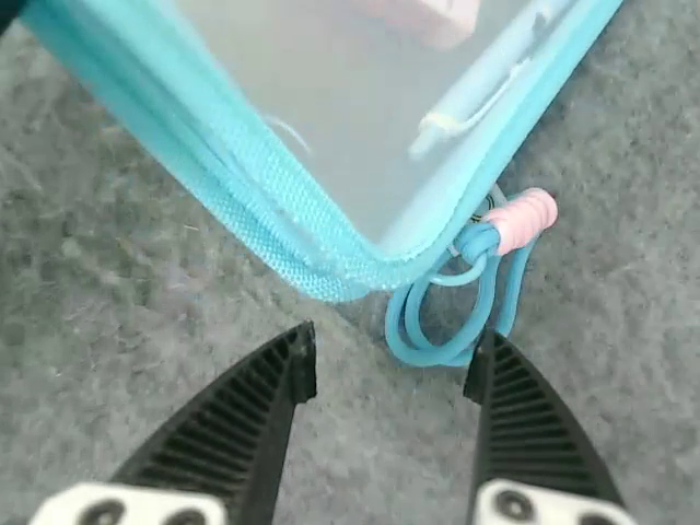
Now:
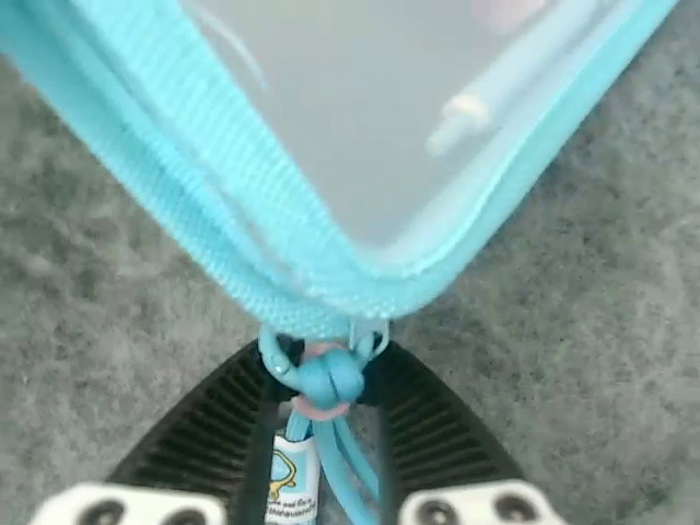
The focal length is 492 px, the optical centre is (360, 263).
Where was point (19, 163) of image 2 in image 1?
[97, 195]
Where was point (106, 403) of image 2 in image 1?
[155, 388]
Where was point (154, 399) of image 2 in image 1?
[192, 387]
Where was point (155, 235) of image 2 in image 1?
[201, 255]
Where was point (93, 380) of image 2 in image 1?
[146, 369]
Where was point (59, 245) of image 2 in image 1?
[125, 262]
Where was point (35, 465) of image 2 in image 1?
[97, 434]
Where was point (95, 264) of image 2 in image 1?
[152, 278]
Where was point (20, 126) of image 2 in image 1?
[98, 165]
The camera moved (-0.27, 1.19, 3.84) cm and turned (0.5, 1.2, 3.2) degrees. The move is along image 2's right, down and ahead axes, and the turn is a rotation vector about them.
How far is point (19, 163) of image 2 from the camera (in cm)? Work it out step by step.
In image 1: (97, 195)
Lens distortion: small
Corrected for the turn = (97, 195) rotated by (-0.5, -1.2, -3.2) degrees = (81, 214)
Shift in x = 81 - 19 = 62 px
Pixels from centre = 81 - 360 = -279 px
Depth = (focal length × move right - pixels from centre × move ahead) / shift = (492 × (-0.27) - (-279) × 3.84) / 62 = (-132.84 - (-1071.36)) / 62 = 938.52 / 62 = 15.1 cm
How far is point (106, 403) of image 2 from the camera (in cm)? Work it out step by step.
In image 1: (155, 388)
Lens distortion: small
Corrected for the turn = (155, 388) rotated by (-0.5, -1.2, -3.2) degrees = (150, 405)
Shift in x = 150 - 106 = 44 px
Pixels from centre = 150 - 360 = -210 px
Depth = (focal length × move right - pixels from centre × move ahead) / shift = (492 × (-0.27) - (-210) × 3.84) / 44 = (-132.84 - (-806.4)) / 44 = 673.56 / 44 = 15.3 cm
